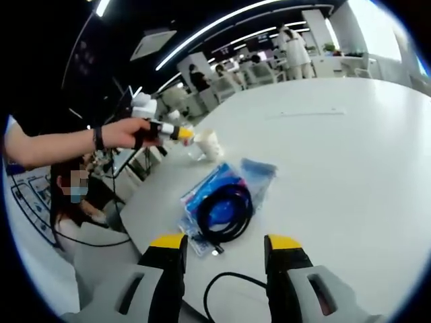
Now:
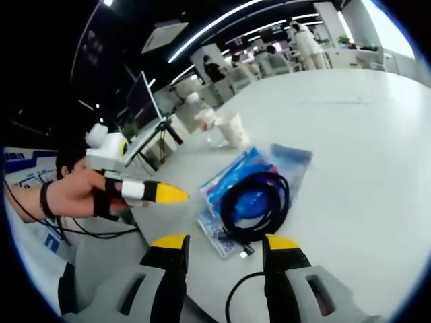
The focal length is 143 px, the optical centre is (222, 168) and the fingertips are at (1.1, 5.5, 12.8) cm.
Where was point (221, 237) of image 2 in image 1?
[197, 239]
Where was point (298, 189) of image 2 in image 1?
[262, 198]
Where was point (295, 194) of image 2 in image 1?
[260, 203]
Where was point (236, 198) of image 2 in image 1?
[210, 207]
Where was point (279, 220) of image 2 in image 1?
[244, 225]
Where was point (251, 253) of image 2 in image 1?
[221, 252]
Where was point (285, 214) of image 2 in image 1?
[248, 220]
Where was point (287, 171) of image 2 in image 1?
[253, 183]
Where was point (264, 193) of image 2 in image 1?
[233, 202]
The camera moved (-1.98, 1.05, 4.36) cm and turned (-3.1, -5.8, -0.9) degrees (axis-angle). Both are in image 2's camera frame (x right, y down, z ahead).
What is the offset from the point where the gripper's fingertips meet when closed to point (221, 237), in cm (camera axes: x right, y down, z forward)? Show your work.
Same point in image 1: (197, 239)
Lens distortion: too large to triangulate
Depth by eye ~ 19.1 cm
Right of the camera ~ -0.1 cm
Down from the camera ~ 10.0 cm
From the fingertips = (right, down, depth) - fingertips = (-0.1, 10.0, 19.1) - (1.1, 5.5, 12.8) = (-1.2, 4.5, 6.3) cm
Between the fingers? no
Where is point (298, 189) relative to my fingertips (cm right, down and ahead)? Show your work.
Same point in image 1: (262, 198)
Lens distortion: too large to triangulate
Depth by eye ~ 18.8 cm
Right of the camera ~ 11.3 cm
Down from the camera ~ 3.1 cm
From the fingertips = (right, down, depth) - fingertips = (11.3, 3.1, 18.8) - (1.1, 5.5, 12.8) = (10.2, -2.4, 6.0) cm
Between the fingers? no
